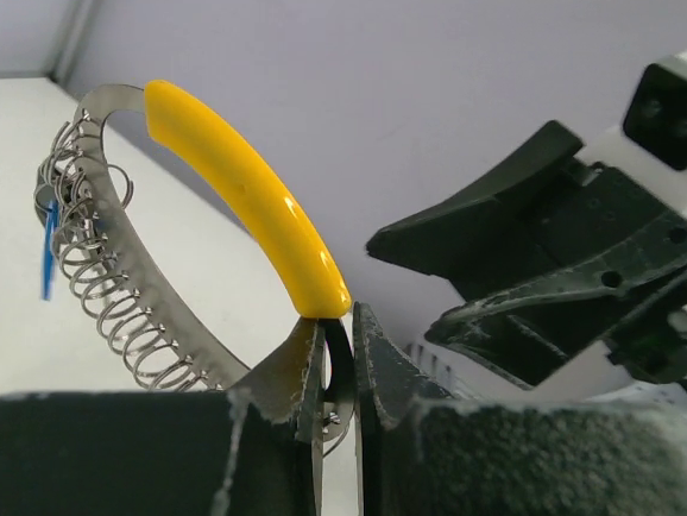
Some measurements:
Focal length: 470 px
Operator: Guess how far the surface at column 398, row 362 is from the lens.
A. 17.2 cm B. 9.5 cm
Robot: B. 9.5 cm
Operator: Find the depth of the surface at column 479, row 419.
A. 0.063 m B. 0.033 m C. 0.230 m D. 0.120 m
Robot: B. 0.033 m
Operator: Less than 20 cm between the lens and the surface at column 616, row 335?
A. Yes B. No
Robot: B. No
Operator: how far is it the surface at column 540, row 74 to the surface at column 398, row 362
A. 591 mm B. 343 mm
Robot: A. 591 mm
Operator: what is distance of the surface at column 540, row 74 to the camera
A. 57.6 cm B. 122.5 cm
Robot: A. 57.6 cm
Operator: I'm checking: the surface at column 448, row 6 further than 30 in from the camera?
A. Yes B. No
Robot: B. No
